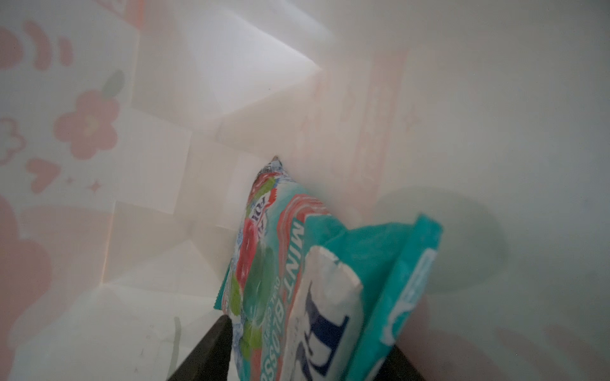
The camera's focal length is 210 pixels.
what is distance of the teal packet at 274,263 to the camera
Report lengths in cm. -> ~10.2 centimeters
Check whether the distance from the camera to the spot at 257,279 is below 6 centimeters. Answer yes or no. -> No
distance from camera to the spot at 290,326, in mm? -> ~78 millimeters
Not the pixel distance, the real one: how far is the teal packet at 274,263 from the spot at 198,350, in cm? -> ~4.2 centimeters
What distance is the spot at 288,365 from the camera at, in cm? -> ~7.3 centimeters
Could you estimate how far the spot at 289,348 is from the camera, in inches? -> ~3.0 inches
